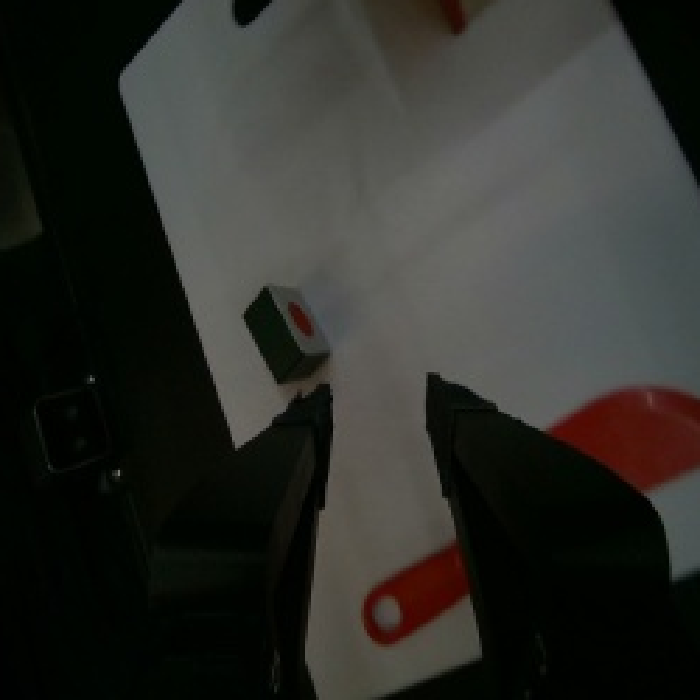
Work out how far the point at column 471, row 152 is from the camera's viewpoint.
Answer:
Approx. 23.4 centimeters
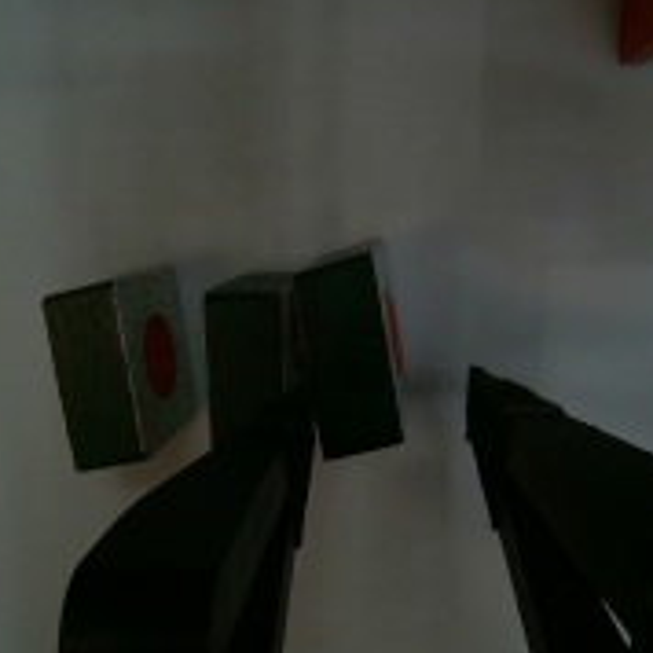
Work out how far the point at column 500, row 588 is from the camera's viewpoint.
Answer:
Approx. 18.2 centimeters
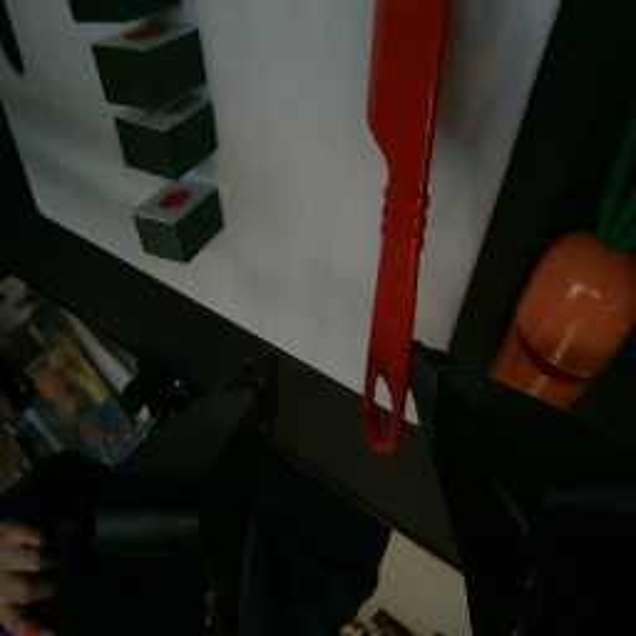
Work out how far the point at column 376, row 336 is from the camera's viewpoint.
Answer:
Approx. 14.0 centimeters
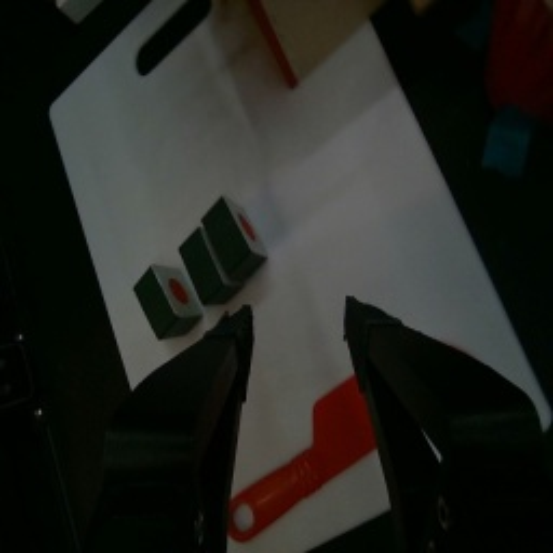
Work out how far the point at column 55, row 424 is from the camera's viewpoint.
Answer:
Approx. 29.8 centimeters
